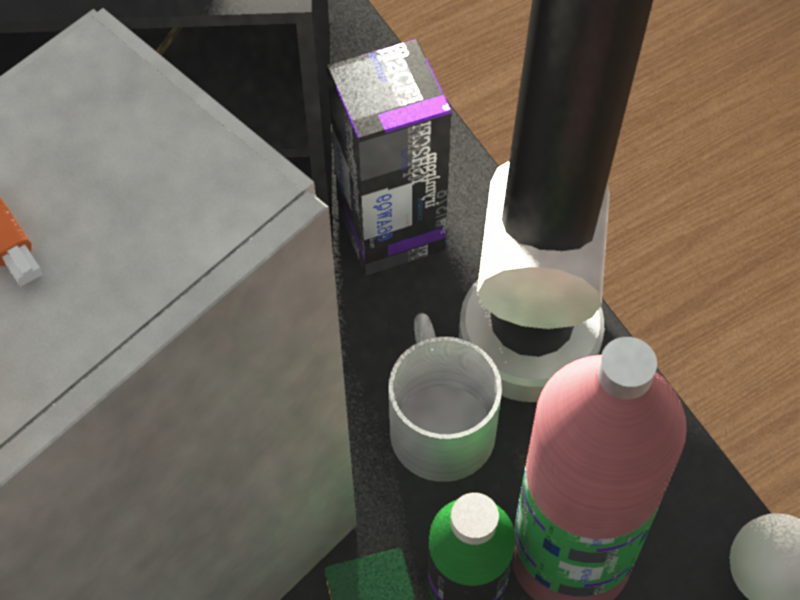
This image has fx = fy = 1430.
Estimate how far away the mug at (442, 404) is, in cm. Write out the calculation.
Actual size ≈ 10.9 cm
Endpoints: (432, 480), (451, 337)
Size in the image = √((451 - 432)² + (480 - 337)²) = 144 px
Distance = focal length · actual size / size in the image = 1430 · 10.9 / 144 = 108.2 cm
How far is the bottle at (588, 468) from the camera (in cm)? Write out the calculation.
Actual size ≈ 8.6 cm
Endpoints: (527, 457), (667, 484)
Size in the image = √((667 - 527)² + (484 - 457)²) = 143 px
Distance = focal length · actual size / size in the image = 1430 · 8.6 / 143 = 86.0 cm
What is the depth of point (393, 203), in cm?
107.6
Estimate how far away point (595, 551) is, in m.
0.902
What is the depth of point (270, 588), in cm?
98.6
